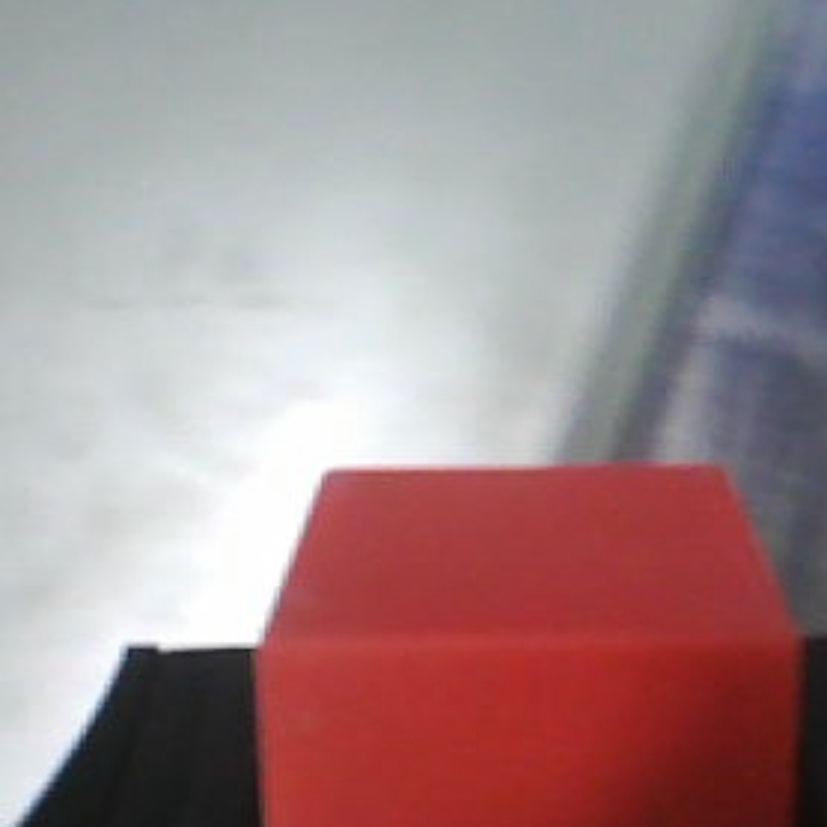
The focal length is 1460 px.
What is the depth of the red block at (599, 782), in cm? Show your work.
Real size: about 3.4 cm
Endpoints: (263, 782), (792, 782)
Size in pixels = 792 - 263 = 529 px
Depth = focal length * real size / size in pixels = 1460 * 3.4 / 529 = 9.4 cm
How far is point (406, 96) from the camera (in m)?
0.211
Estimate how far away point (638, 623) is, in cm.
9.5
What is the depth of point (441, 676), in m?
0.092
